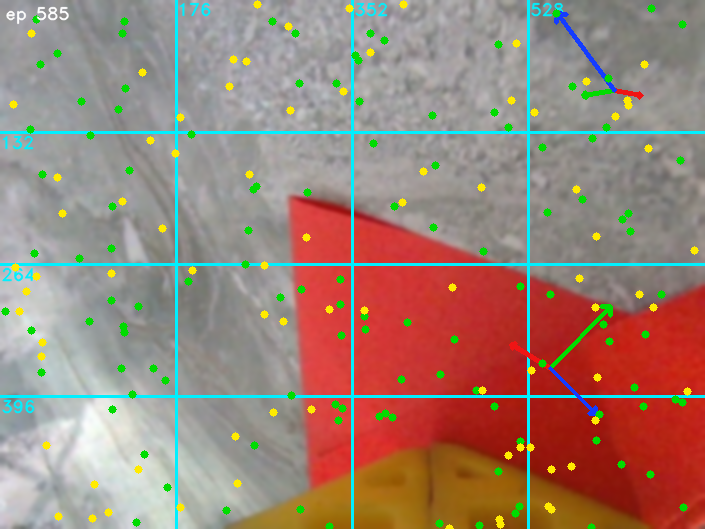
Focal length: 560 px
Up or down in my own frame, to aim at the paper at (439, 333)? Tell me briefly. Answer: Needs to go up.
